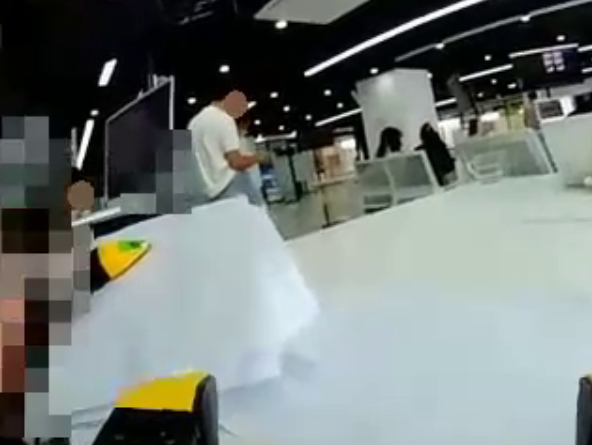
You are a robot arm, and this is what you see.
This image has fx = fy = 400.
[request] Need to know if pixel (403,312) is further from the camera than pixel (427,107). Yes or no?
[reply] no
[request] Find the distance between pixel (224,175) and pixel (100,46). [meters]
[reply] 1.60
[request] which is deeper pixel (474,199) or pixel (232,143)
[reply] pixel (232,143)
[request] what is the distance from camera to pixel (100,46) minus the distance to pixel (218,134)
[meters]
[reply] -1.54
